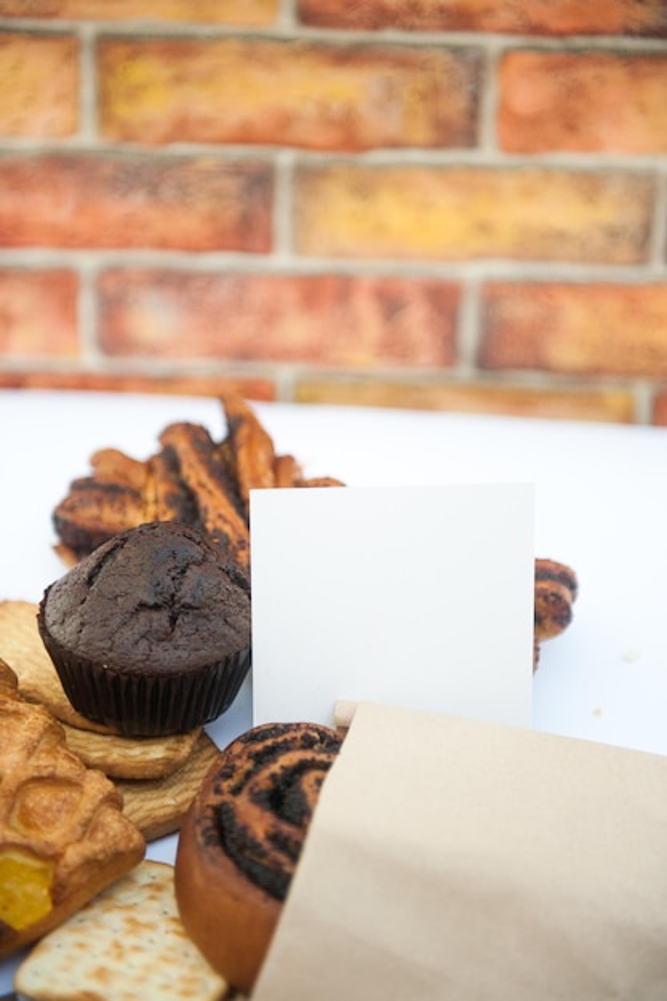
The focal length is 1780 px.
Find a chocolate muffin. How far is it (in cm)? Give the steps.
Pixel: (151, 630)
Endpoints: (91, 718), (208, 541)
Size in pixels = sqrt((208 - 91)^2 + (718 - 541)^2) = 212 px
Actual size ≈ 7.3 cm
Depth = focal length * actual size / size in pixels = 1780 * 7.3 / 212 = 61.3 cm
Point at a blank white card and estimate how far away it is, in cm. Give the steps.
Pixel: (392, 600)
Endpoints: (255, 603), (533, 597)
Size in pixels = sqrt((533 - 255)^2 + (603 - 597)^2) = 278 px
Actual size ≈ 9.6 cm
Depth = focal length * actual size / size in pixels = 1780 * 9.6 / 278 = 61.5 cm
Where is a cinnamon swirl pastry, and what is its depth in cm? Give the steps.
Pixel: (248, 841)
Endpoints: (210, 963), (287, 723)
Size in pixels = sqrt((287 - 210)^2 + (963 - 723)^2) = 252 px
Actual size ≈ 7.6 cm
Depth = focal length * actual size / size in pixels = 1780 * 7.6 / 252 = 53.7 cm
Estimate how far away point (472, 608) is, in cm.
61.0
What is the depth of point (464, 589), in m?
0.61
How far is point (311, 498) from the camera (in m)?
0.61
